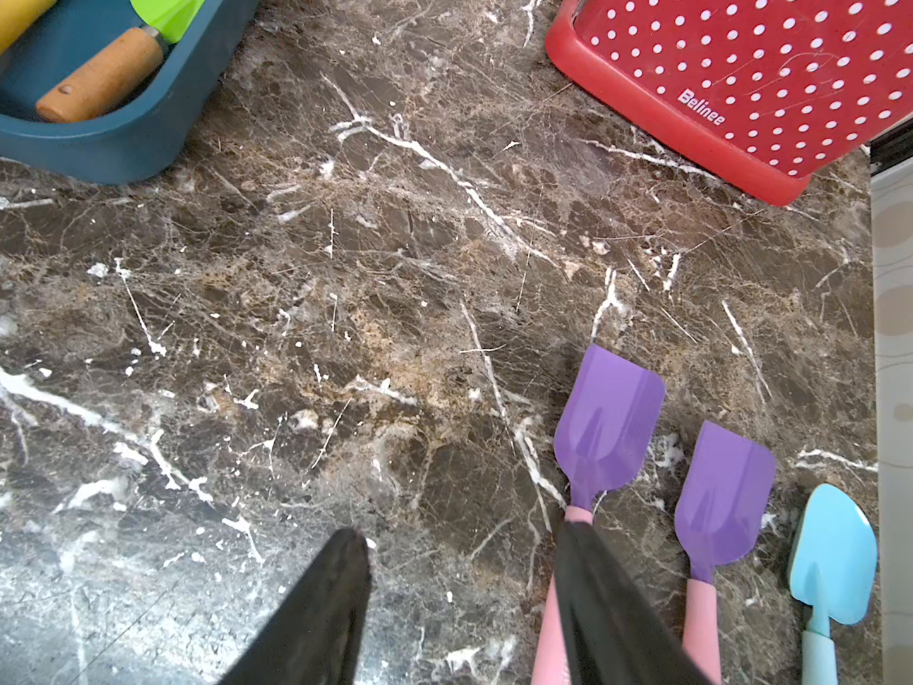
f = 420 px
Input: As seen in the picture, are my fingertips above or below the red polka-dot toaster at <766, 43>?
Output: below
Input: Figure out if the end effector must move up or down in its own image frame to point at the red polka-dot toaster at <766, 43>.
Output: up
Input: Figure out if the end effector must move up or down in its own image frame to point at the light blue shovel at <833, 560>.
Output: down
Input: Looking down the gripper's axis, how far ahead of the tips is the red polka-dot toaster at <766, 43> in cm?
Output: 29.0
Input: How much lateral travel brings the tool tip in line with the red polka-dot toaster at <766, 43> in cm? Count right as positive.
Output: 21.5
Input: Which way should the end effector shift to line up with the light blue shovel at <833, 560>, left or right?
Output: right
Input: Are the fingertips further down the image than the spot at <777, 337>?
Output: yes
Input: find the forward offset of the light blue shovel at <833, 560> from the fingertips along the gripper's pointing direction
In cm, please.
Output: 14.3
